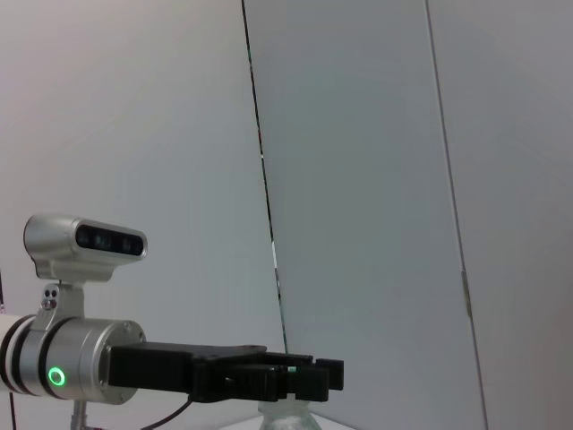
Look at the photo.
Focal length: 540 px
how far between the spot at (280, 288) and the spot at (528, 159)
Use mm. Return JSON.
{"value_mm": 495}

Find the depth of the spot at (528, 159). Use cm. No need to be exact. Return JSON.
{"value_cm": 49}

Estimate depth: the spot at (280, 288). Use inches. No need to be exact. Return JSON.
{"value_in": 35}

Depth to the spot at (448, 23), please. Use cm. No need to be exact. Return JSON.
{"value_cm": 55}

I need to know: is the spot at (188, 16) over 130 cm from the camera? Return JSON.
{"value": false}

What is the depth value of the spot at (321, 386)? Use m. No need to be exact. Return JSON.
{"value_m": 0.34}

